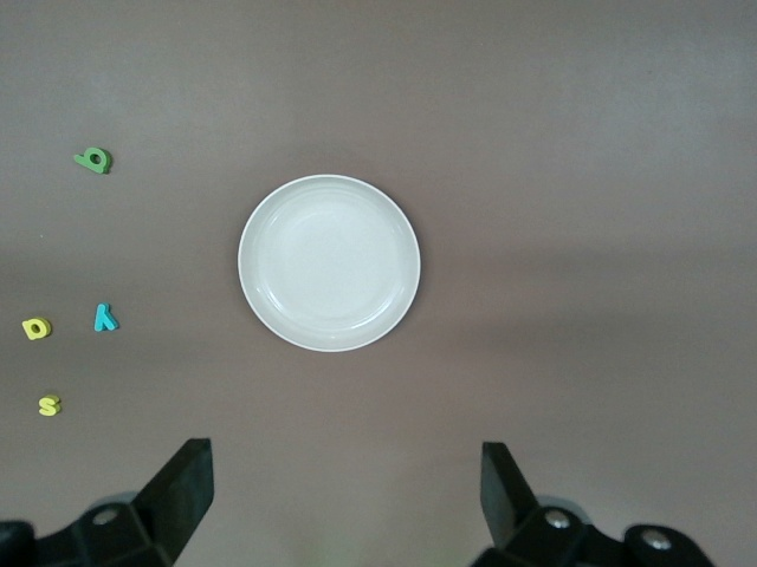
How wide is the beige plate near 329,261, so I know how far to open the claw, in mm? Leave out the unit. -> 200
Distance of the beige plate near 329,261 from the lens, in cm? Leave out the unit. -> 51.8
